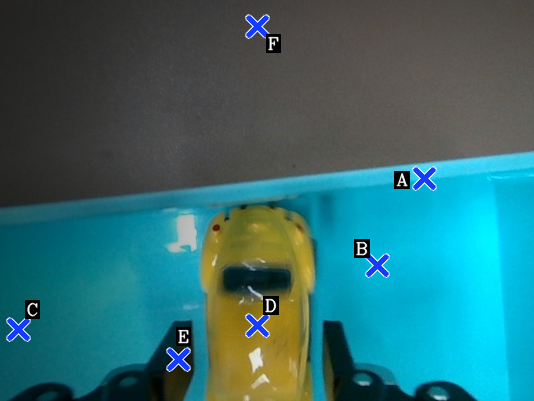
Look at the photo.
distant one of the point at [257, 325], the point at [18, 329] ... The point at [18, 329]
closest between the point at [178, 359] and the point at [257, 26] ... The point at [178, 359]
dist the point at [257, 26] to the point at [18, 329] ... 18.4 cm
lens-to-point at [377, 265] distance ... 20.6 cm
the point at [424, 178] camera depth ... 18.9 cm
